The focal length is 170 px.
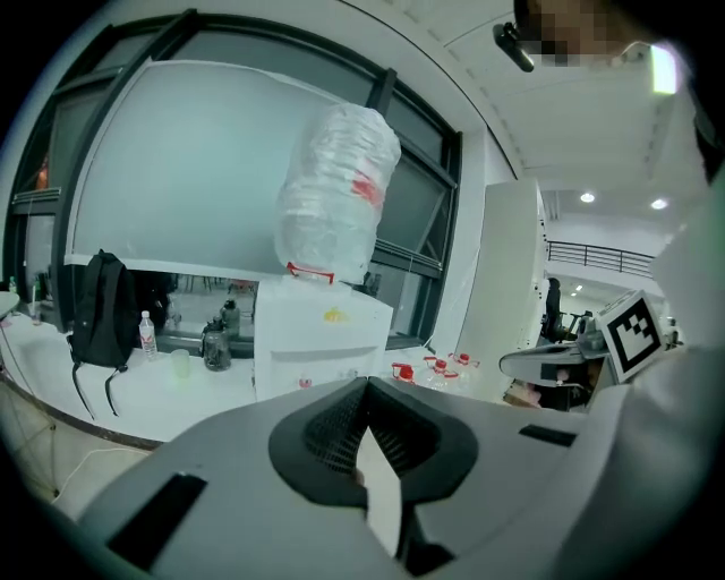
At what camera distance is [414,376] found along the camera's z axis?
868mm

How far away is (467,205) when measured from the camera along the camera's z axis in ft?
4.117

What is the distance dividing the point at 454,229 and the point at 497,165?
0.951 metres

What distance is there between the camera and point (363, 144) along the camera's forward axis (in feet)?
1.019

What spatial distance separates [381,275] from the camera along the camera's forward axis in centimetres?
141.9

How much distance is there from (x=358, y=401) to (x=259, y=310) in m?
0.237

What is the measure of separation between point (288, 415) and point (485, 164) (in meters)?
1.890

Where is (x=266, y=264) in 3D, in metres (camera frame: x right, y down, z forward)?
(-0.502, -0.139, 0.803)

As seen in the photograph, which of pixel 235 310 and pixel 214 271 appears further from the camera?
pixel 235 310

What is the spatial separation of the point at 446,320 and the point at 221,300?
1608 millimetres

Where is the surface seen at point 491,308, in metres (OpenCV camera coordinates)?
(0.888, 0.120, 1.047)

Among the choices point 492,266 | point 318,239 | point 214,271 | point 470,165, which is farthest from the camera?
point 470,165

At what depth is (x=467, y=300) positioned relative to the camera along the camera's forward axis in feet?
3.947

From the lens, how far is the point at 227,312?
836mm

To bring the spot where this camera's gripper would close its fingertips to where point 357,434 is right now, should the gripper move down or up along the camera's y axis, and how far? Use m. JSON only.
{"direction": "down", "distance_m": 0.038}

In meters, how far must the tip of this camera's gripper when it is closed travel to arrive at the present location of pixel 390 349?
1.251

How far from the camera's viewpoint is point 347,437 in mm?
81

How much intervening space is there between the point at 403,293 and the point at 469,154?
153.7cm

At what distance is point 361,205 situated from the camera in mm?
346

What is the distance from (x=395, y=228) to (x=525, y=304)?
1.029 metres

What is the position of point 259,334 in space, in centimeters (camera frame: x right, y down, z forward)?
(-17.8, 7.3, 26.1)

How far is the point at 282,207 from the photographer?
0.336 meters

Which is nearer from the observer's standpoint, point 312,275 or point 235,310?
point 312,275

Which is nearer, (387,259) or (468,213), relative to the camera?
(387,259)

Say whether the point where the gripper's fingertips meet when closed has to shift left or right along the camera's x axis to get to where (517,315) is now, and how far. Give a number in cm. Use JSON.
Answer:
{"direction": "right", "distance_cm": 98.0}

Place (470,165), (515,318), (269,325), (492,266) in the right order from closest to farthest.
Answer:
(269,325)
(515,318)
(492,266)
(470,165)

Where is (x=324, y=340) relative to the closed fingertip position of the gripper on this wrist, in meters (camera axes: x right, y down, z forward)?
(-0.087, 0.042, 0.214)
